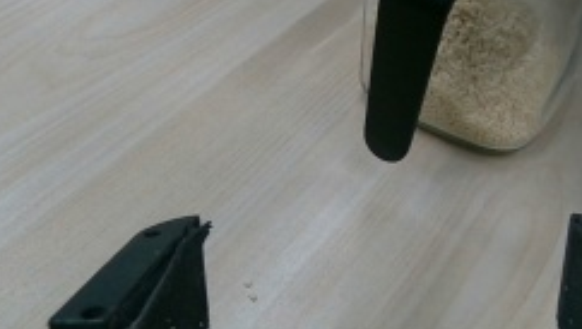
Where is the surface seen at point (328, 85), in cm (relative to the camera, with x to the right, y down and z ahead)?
(1.6, -3.2, 21.6)

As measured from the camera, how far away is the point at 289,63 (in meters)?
0.226

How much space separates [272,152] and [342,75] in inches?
2.01

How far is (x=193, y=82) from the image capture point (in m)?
0.220

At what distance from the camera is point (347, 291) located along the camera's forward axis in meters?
0.153

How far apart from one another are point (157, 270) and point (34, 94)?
0.167 m

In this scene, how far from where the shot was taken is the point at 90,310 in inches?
2.69

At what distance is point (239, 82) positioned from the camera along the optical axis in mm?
219

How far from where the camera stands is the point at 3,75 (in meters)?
0.228

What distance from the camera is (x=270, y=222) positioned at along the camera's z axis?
0.563 feet

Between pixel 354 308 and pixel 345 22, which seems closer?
pixel 354 308

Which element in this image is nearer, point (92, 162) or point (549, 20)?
point (549, 20)

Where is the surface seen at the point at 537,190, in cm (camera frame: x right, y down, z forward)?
(8.6, 0.9, 17.5)

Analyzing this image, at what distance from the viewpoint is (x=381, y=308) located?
14.8 cm

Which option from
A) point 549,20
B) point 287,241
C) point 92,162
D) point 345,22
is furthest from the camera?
point 345,22

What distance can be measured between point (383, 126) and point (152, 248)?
0.088m

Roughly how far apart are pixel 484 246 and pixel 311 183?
62 mm

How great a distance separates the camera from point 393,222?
0.555ft

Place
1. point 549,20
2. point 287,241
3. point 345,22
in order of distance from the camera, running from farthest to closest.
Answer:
point 345,22, point 287,241, point 549,20

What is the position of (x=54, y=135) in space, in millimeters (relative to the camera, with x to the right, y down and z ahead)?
(-86, -10, 203)

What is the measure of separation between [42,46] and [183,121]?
3.23 inches

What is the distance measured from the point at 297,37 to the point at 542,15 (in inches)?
4.64

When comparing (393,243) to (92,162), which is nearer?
(393,243)
